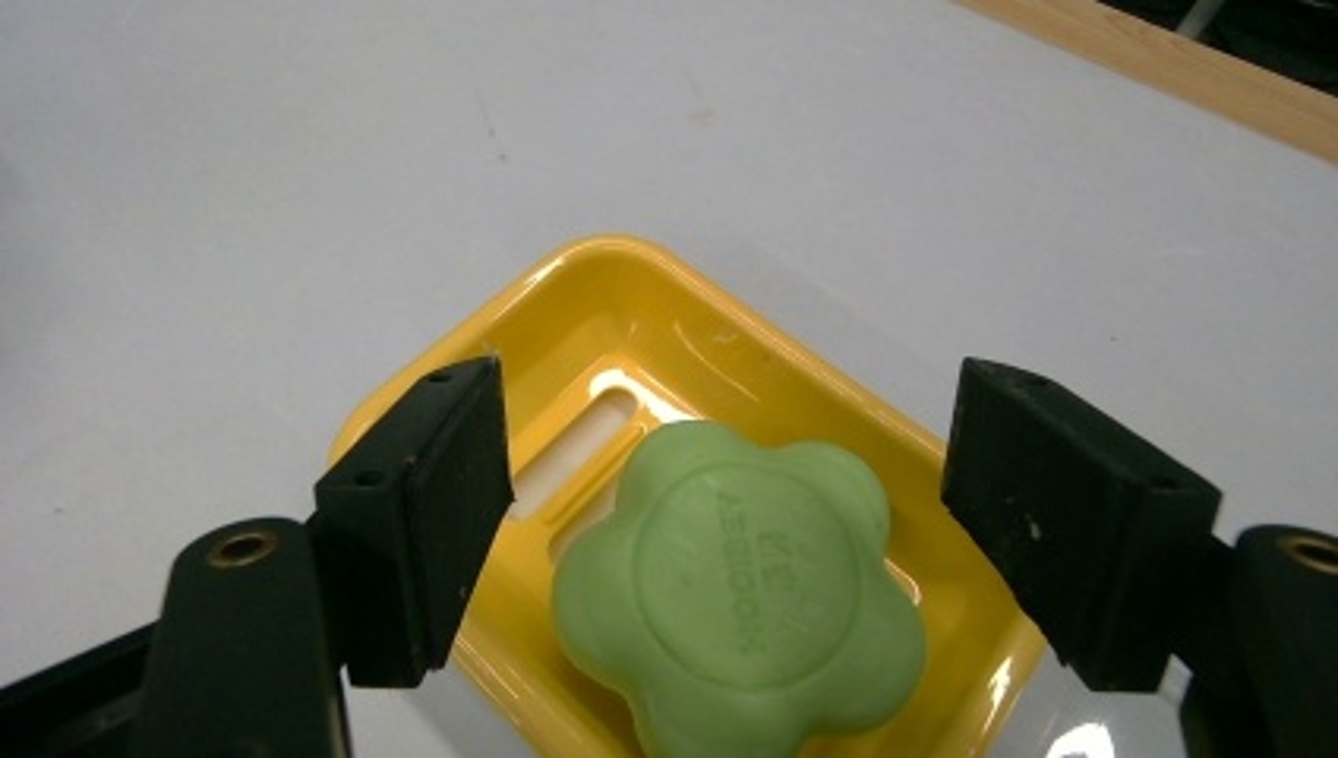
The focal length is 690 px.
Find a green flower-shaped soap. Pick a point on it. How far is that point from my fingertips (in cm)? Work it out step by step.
Where the fingertips would meet: at (722, 418), depth ~ 11.2 cm
Green flower-shaped soap: at (736, 601), depth ~ 11.2 cm
Ahead = object depth - fingertip depth = 11.2 - 11.2 = 0.0 cm
Right of the fingertips ~ 0.2 cm
Down from the fingertips ~ 3.0 cm
Distance = sqrt(ahead**2 + right**2 + down**2) = sqrt(0.0**2 + 0.2**2 + 3.0**2) = 3.0 cm
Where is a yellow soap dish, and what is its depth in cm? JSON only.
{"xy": [601, 317], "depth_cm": 17.4}
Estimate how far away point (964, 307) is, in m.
0.20
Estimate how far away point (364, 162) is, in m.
0.23
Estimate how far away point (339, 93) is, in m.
0.25
